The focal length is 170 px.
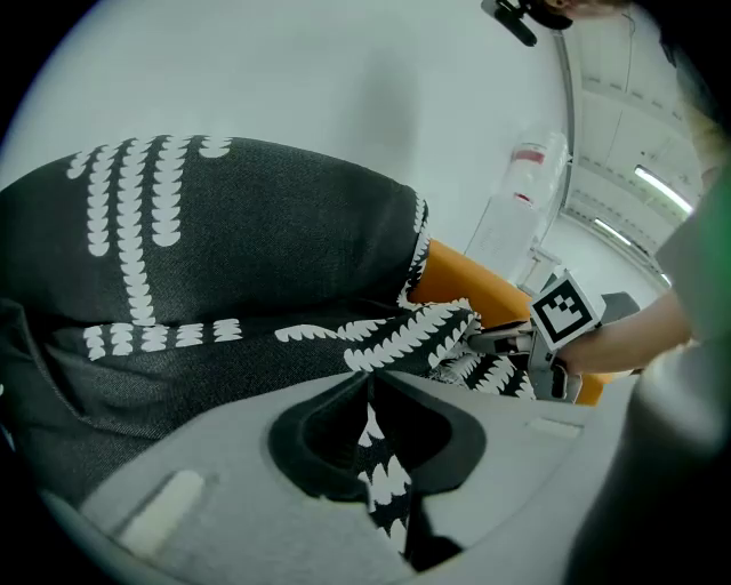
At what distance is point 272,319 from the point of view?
291 millimetres

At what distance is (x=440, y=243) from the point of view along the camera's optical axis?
47.2 cm

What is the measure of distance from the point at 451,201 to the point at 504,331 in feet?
1.856

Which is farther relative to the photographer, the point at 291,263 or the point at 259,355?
the point at 291,263

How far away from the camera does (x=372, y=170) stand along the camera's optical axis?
0.347m

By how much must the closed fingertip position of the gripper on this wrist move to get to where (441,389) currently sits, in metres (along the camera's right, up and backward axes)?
(0.027, 0.005, 0.037)

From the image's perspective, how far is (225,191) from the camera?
0.618 feet

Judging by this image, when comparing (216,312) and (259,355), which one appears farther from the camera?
(216,312)

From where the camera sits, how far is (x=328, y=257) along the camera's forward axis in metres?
0.323

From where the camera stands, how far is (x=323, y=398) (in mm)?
67

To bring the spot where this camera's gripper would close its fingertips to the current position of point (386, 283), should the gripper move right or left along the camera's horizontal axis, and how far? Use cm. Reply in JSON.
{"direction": "right", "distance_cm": 3.8}

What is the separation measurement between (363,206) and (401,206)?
11.0 centimetres

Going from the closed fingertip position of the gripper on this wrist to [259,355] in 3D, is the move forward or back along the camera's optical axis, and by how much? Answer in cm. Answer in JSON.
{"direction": "forward", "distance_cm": 8.4}

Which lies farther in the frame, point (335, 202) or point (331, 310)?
point (331, 310)

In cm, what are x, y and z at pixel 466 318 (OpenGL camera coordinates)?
(16.6, -5.0, -26.9)

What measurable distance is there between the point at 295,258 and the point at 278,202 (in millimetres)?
98

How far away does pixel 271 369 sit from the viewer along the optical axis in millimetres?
185

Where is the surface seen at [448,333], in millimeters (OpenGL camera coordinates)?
(127, -71, -256)

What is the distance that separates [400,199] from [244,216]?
327 mm

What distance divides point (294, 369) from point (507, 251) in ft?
3.162

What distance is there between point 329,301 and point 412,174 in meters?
0.420

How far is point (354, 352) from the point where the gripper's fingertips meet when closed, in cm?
13.6

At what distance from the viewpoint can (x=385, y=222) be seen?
373mm

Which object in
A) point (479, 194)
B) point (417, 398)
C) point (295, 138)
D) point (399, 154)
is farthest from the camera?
point (479, 194)

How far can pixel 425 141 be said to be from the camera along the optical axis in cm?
38.8

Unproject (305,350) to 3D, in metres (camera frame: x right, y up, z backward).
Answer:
(-0.084, -0.082, -0.215)

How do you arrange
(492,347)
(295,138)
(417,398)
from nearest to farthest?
1. (417,398)
2. (492,347)
3. (295,138)
